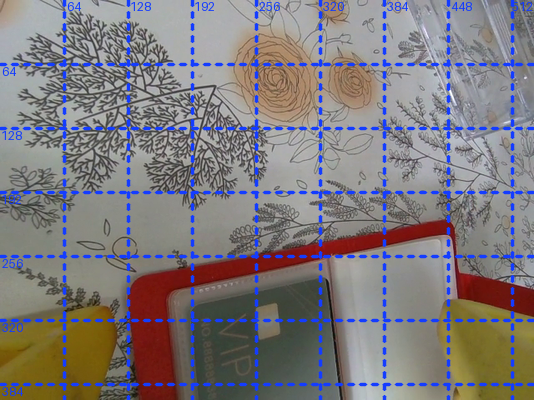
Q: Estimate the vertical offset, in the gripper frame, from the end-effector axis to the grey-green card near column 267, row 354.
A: down 2.3 cm
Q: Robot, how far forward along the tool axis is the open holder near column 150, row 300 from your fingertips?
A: roughly 0.7 cm
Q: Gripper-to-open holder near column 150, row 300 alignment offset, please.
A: left 3.9 cm and up 0.0 cm
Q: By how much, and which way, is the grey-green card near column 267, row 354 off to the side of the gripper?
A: left 0.3 cm
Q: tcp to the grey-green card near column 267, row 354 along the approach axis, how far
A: roughly 0.7 cm
